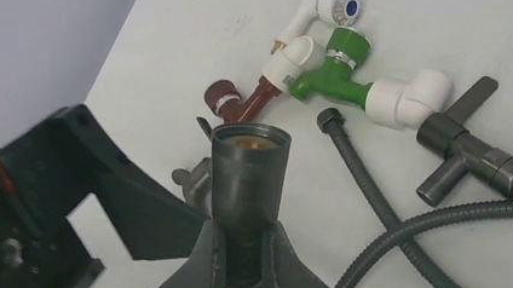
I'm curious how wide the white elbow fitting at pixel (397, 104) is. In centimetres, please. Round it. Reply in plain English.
Probably around 4 cm.
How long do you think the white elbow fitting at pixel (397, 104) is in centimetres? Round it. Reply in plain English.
Around 7 cm, longest side.
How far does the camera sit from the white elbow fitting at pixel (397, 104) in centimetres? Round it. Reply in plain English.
39 cm from the camera.
